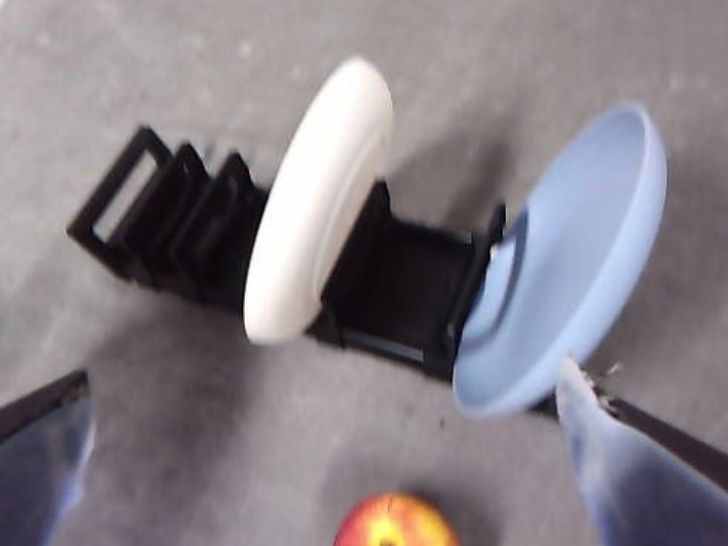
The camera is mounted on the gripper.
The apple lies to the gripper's right.
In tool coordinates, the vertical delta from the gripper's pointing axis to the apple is 204mm down.
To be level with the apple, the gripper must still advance 177mm.
